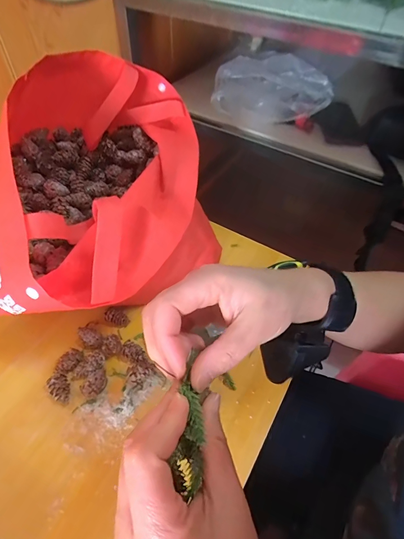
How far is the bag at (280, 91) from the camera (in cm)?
63.1
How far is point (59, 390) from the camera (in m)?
0.347
